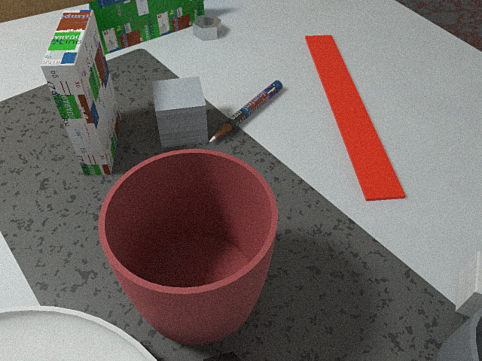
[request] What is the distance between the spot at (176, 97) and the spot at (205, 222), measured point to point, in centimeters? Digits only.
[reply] 12.7
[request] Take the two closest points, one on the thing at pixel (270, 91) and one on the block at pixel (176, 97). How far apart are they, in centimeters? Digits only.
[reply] 0.4
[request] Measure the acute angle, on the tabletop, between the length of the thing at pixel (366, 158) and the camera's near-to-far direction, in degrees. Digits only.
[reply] 7
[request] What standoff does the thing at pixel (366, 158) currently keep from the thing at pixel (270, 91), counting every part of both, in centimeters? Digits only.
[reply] 4.7
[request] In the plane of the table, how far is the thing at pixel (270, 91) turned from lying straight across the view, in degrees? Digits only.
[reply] 52
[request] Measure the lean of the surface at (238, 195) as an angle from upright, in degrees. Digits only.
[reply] 3
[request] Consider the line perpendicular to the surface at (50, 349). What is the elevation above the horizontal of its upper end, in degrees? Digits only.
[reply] 70
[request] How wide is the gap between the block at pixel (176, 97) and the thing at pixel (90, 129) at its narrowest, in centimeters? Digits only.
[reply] 3.7
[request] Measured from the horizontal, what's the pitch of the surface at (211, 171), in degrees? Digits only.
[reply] 89
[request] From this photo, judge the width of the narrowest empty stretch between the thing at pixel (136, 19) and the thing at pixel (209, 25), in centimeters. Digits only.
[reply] 0.9
